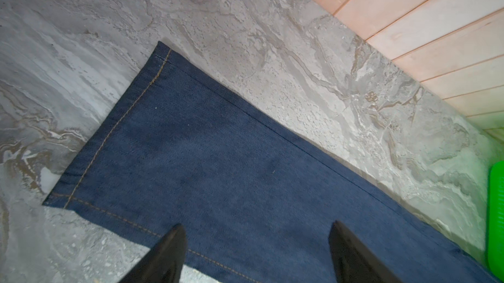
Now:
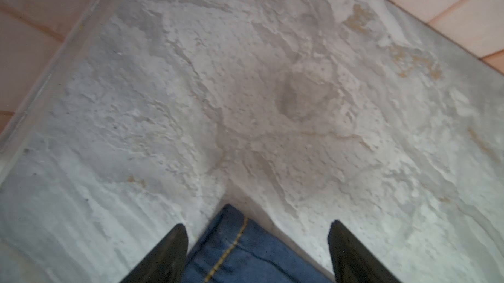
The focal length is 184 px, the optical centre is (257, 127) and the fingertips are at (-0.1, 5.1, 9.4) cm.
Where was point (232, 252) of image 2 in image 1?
[164, 66]
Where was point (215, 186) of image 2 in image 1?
[149, 38]
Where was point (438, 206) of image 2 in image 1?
[276, 51]
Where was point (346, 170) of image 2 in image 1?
[228, 31]
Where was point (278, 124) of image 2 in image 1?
[186, 5]
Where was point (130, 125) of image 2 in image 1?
out of view
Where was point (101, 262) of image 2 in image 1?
[70, 84]
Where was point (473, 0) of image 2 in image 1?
out of view
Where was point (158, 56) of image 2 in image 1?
out of view
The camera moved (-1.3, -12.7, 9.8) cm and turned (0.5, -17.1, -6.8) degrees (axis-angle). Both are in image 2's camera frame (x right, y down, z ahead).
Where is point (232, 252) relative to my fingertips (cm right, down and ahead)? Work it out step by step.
In image 1: (164, 66)
Lens distortion: small, but non-square pixels can throw off triangulation
Depth: about 11.1 cm
Right of the camera: about -1.5 cm
Down from the camera: about 7.0 cm
Offset = (right, down, depth) - fingertips = (-1.5, 7.0, 11.1) - (-0.1, 5.1, 9.4) = (-1.4, 1.9, 1.7) cm
Is that point where the fingertips would close? no
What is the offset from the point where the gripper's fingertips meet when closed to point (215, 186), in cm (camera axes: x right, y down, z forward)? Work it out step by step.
In image 1: (149, 38)
Lens distortion: small
Corrected for the turn = (149, 38) rotated by (-0.5, 17.1, 6.8) degrees = (223, 42)
Disparity in y = 42 - 186 = -144 px
Pixels from centre = 42 - 127 = -85 px
Depth = (focal length * move down - pixels from centre * move ahead) / disparity = (184 * (-12.7) - (-85) * 9.8) / (-144) = (-2336.8 - (-833)) / (-144) = -1503.8 / (-144) = 10.4 cm
Right of the camera: about -2.4 cm
Down from the camera: about 3.2 cm
Offset = (right, down, depth) - fingertips = (-2.4, 3.2, 10.4) - (-0.1, 5.1, 9.4) = (-2.3, -1.9, 1.0) cm
Is that point where the fingertips would close? no
